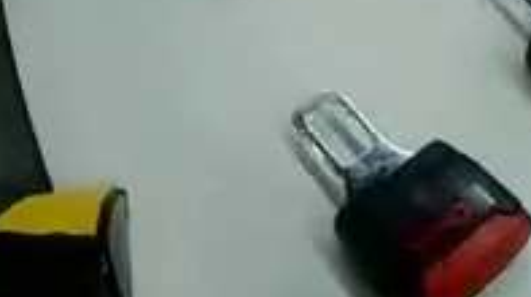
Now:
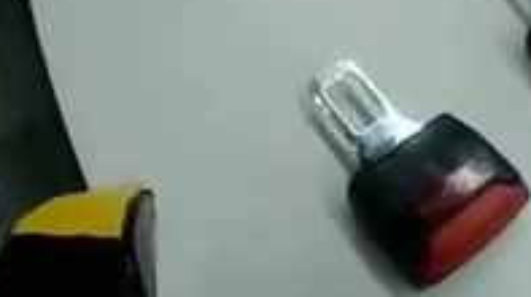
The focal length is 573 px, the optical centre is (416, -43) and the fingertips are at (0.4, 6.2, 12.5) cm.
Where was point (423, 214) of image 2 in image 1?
[416, 249]
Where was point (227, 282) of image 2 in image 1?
out of view
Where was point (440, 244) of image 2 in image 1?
[437, 282]
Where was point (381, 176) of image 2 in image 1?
[371, 211]
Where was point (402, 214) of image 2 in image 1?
[395, 250]
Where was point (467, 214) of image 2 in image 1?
[465, 249]
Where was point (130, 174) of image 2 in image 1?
[104, 178]
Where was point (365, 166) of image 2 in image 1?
[353, 199]
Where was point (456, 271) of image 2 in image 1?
out of view
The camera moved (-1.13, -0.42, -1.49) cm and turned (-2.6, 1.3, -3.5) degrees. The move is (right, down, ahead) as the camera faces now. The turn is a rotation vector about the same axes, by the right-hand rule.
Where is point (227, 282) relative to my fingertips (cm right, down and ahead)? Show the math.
Same point in image 1: out of view, so can't triangulate
Estimated depth ≈ 17.0 cm
Right of the camera ≈ -6.6 cm
Down from the camera ≈ 11.4 cm
From the fingertips = (right, down, depth) − fingertips = (-6.6, 11.4, 17.0) − (0.4, 6.2, 12.5) = (-7.0, 5.2, 4.5) cm
Between the fingers? no
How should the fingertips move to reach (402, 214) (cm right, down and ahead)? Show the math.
Same point in image 1: (395, 250)
Lens distortion: too large to triangulate
Estimated depth ≈ 17.6 cm
Right of the camera ≈ -0.4 cm
Down from the camera ≈ 8.5 cm
From the fingertips = (right, down, depth) − fingertips = (-0.4, 8.5, 17.6) − (0.4, 6.2, 12.5) = (-0.8, 2.3, 5.1) cm
Between the fingers? no
